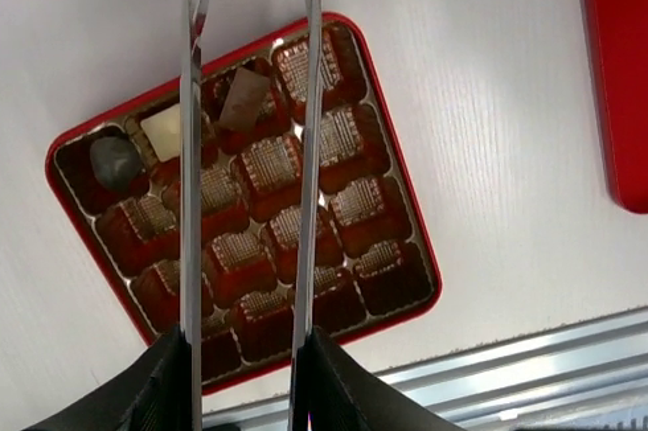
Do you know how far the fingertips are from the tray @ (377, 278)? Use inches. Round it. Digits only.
8

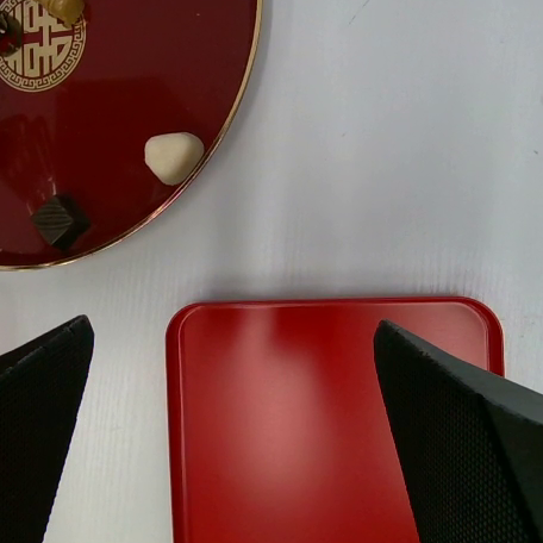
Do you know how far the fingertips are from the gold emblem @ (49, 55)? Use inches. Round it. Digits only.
10

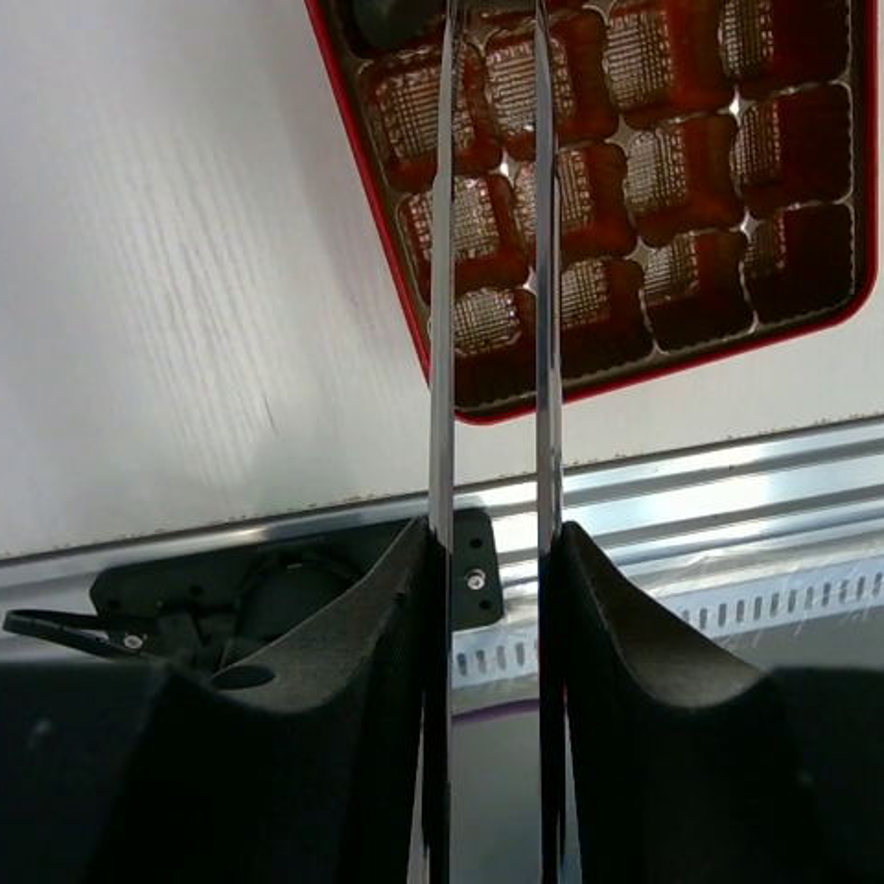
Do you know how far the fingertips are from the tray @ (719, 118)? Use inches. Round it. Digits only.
8

